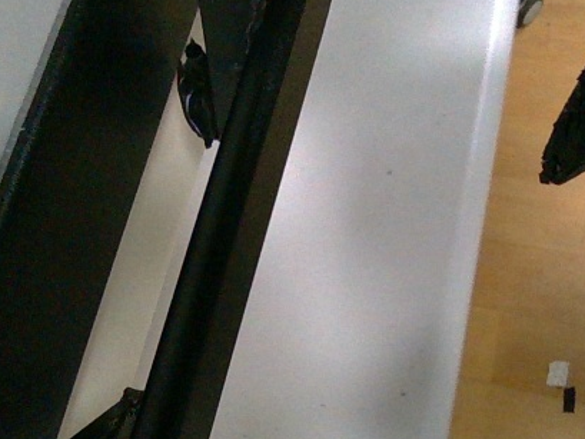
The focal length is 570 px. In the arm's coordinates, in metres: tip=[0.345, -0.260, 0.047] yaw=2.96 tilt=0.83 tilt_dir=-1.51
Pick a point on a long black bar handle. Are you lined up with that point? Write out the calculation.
Long black bar handle: at (219, 218)
Where the gripper would land, going straight down: (419, 425)
Error right in the picture ≈ -0.018 m
Error up in the picture ≈ 0.026 m
Picture right, in the arm's axes = (cos(yaw), sin(yaw)) = (cos(2.96), sin(2.96)) = (-0.984, 0.181)
Picture up, in the arm's axes = (-sin(yaw), cos(yaw)) = (-0.181, -0.984)
Move = error right · picture right + error up · picture up = -0.018 · (-0.984, 0.181) + 0.026 · (-0.181, -0.984) = (0.013, -0.029) m
Target = tip + move = (0.345, -0.260) + (0.013, -0.029) = (0.358, -0.289) m
Distance to move = √(0.013² + (-0.029)²) = 0.032 m
Lined up (within 0.02 m)? 0.032 ≥ 0.02, so no
